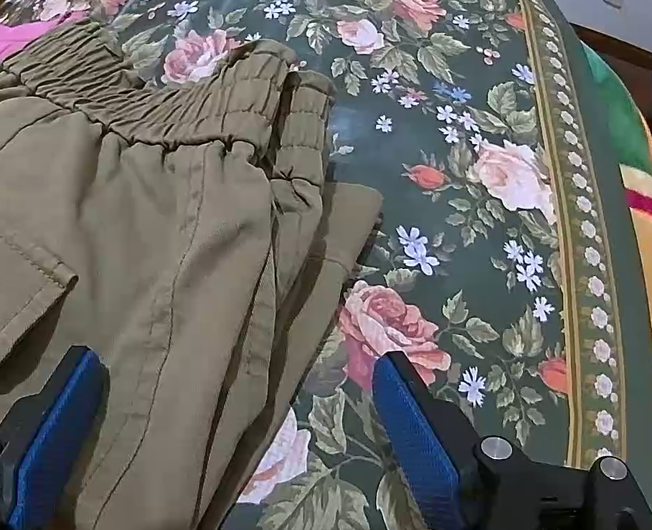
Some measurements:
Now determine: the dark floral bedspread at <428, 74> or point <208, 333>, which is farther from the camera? The dark floral bedspread at <428, 74>.
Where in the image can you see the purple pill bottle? Can't see any purple pill bottle.
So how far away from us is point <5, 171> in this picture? 0.14 m.
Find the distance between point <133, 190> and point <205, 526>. 0.13 m.
